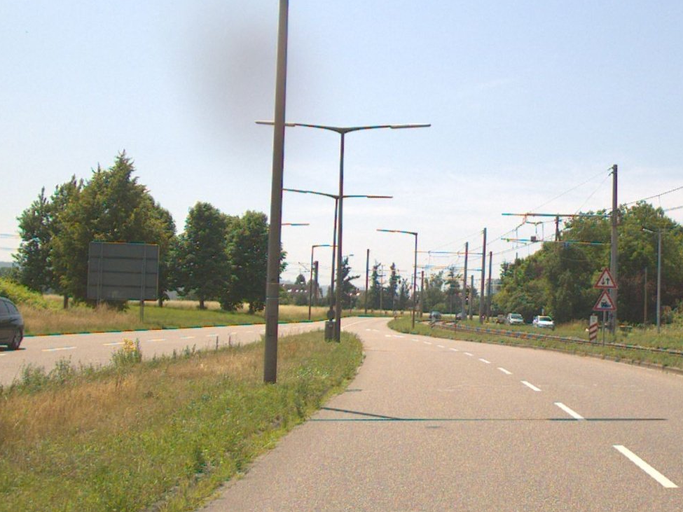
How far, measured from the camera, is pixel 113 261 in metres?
67.1

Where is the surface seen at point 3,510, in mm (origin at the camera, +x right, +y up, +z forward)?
(-2061, -1490, 7123)

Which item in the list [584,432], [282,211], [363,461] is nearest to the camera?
[363,461]

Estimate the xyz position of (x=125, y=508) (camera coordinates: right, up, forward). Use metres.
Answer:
(-1.44, -1.60, 7.67)

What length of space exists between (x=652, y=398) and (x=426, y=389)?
15.2ft

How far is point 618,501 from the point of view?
8.65 m

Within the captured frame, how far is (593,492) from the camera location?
30.0 ft

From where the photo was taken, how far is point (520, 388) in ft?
69.9

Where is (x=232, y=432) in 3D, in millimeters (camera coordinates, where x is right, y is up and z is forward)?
(-1117, -1748, 11832)

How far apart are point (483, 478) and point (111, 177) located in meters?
63.6

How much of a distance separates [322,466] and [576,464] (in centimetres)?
244

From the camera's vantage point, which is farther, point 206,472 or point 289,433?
point 289,433

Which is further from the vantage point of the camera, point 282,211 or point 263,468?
point 282,211

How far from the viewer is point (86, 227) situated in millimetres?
69621

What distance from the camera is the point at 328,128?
48.2 meters

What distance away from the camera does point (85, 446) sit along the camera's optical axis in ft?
33.6

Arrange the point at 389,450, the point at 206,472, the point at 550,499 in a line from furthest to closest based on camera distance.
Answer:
the point at 389,450, the point at 206,472, the point at 550,499

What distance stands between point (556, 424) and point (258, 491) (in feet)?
20.2

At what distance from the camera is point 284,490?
9390 millimetres

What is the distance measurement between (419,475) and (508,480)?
90cm

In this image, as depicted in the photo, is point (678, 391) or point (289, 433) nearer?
point (289, 433)

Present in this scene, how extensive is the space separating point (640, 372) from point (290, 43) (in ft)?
39.5

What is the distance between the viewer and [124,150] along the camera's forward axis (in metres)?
72.6
